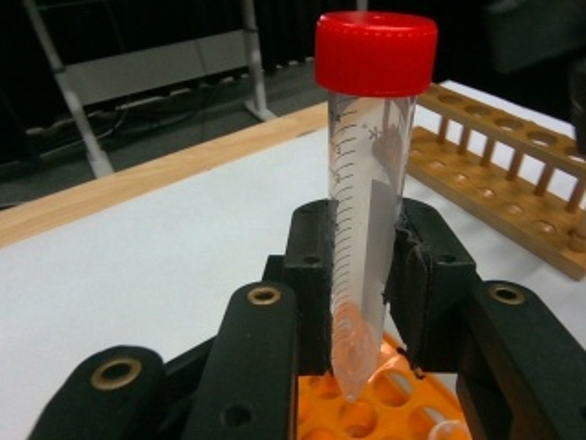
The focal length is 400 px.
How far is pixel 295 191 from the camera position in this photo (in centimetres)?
40.3

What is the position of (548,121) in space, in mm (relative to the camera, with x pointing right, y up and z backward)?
(324, 124, -478)

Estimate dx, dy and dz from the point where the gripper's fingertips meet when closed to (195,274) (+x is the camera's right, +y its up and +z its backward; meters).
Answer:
(-0.096, -0.035, -0.212)

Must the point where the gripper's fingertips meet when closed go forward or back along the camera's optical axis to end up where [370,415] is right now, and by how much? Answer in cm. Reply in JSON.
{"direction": "forward", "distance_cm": 6.8}

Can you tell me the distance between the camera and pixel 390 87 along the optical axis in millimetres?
65

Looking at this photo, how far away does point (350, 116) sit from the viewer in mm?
69

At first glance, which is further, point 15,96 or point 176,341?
point 15,96

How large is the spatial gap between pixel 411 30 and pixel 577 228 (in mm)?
303

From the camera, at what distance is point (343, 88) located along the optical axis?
0.221 ft

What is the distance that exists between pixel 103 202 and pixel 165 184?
0.219ft

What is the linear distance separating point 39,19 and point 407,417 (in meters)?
1.640

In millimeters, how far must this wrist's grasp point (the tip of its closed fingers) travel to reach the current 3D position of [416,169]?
310

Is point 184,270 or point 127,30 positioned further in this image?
point 127,30

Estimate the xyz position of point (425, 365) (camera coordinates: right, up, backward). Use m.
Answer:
(0.028, -0.030, -0.081)

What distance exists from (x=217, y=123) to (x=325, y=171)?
1.634 meters

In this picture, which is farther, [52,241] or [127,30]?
[127,30]

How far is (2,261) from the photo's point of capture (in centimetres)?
35.3

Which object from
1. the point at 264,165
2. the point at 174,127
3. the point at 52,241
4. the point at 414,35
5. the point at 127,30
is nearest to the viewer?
the point at 414,35

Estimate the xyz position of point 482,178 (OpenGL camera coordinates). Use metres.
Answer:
(0.184, 0.040, -0.372)

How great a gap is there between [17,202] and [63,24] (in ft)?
2.357

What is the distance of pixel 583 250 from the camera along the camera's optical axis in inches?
11.33

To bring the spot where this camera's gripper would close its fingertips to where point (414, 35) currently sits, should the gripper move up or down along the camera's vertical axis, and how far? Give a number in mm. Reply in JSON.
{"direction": "up", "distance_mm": 37}

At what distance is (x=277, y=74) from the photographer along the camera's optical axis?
2.437 m

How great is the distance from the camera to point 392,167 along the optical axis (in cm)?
7.4

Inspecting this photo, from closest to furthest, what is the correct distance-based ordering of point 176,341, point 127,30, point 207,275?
point 176,341
point 207,275
point 127,30

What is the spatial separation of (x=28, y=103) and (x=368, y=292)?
2.239 meters

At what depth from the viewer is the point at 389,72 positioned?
2.51 inches
